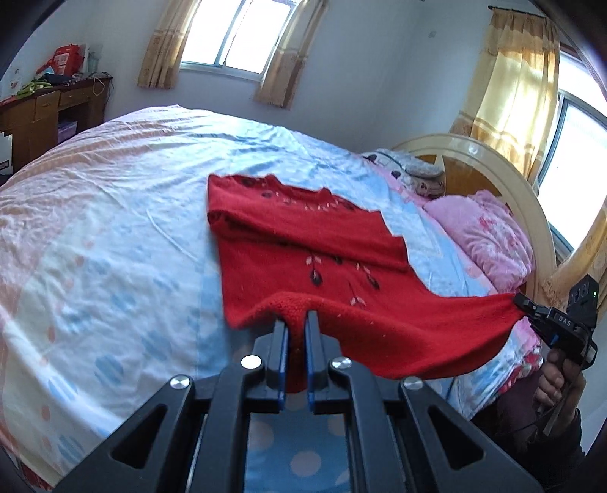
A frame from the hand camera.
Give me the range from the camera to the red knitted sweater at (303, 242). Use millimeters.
332
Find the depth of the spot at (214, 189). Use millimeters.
356
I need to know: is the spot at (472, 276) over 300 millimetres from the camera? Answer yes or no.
yes
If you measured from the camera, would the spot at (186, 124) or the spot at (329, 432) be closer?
spot at (329, 432)
